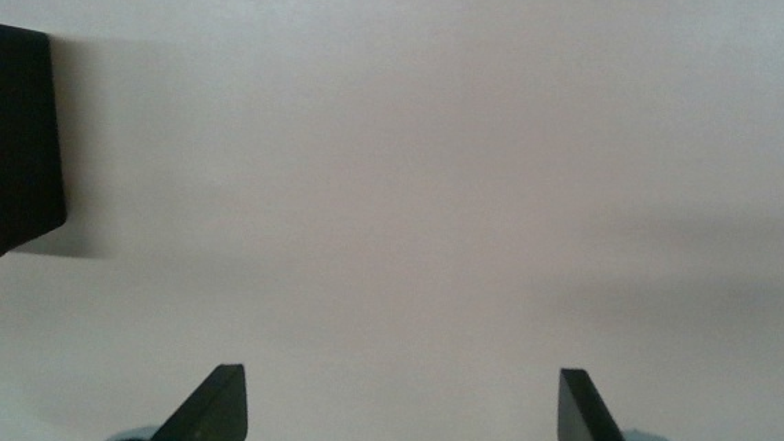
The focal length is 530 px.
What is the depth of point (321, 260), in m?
0.60
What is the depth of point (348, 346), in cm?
61.9
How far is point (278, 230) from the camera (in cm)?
59.8
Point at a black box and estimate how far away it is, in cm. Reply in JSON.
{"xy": [32, 186], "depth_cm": 56.6}
